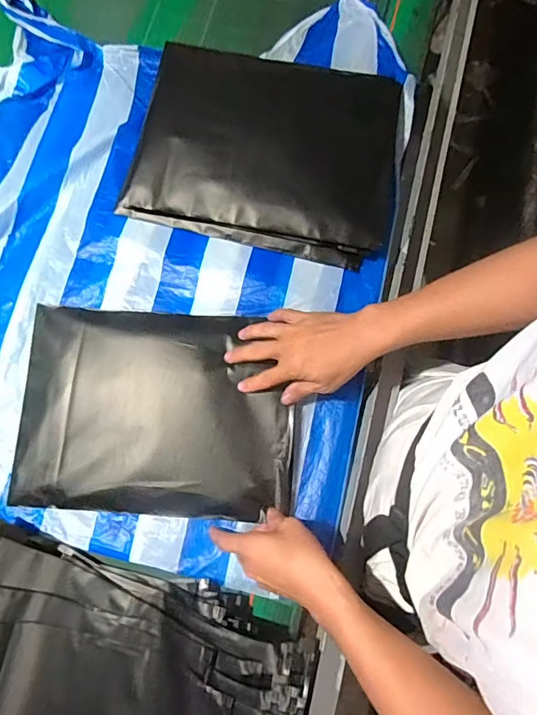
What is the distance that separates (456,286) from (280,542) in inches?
12.32

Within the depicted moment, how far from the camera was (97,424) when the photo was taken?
0.573 metres

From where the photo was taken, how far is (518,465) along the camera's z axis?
12.46 inches

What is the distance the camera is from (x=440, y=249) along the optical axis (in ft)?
5.019

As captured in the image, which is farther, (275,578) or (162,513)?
(162,513)

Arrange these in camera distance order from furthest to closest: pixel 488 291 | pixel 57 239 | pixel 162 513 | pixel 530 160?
pixel 530 160, pixel 57 239, pixel 162 513, pixel 488 291

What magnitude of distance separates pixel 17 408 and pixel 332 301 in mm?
430

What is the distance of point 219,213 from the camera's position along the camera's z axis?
1.974 feet

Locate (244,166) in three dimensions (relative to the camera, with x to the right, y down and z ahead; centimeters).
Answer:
(-3.1, -24.8, 60.4)

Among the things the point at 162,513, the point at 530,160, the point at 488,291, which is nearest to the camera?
the point at 488,291

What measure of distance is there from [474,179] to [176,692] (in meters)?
1.667

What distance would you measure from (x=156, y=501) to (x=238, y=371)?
18.3cm

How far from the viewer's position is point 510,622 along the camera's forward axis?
258 millimetres

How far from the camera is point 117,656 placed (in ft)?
1.663

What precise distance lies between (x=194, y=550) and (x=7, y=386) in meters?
0.316

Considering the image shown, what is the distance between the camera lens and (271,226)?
1.952 feet

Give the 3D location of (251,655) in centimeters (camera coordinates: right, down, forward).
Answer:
(-1.7, 30.1, 47.0)

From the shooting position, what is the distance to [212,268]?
2.041ft

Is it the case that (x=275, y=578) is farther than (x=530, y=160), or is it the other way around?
(x=530, y=160)

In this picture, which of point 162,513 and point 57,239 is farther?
point 57,239

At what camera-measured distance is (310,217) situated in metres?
0.591

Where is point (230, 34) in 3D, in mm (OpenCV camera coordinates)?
(-56, -481, 693)

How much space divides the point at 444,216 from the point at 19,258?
133.6cm
